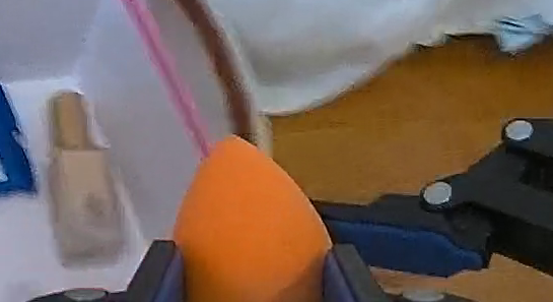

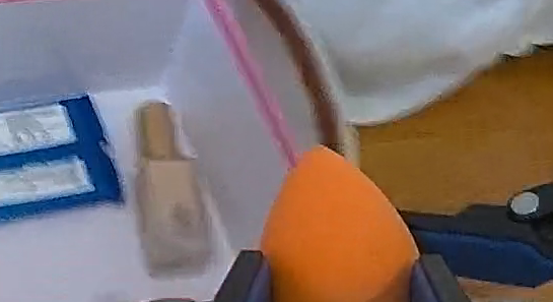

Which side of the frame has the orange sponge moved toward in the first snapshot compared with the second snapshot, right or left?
left
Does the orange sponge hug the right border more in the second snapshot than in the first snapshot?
yes
